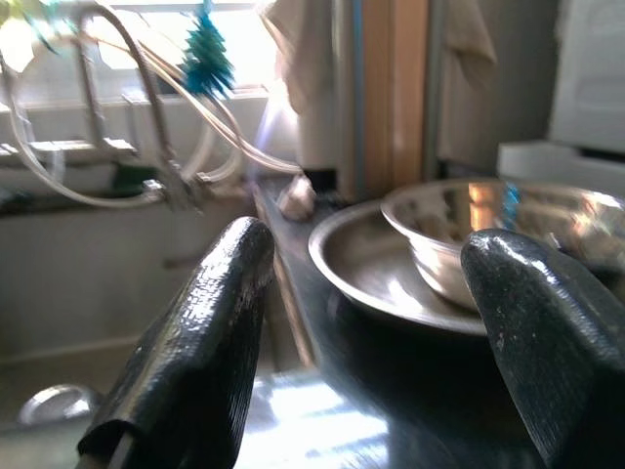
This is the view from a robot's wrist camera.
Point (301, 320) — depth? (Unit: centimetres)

I'd say 21.8 centimetres.

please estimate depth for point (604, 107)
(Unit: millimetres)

Roughly 459 millimetres.

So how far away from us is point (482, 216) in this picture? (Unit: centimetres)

Looks like 27.6 centimetres.

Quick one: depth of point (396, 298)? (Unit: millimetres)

Looks like 242 millimetres.

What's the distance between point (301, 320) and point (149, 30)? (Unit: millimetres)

Around 554 millimetres, point to point.

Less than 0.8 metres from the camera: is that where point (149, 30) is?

yes

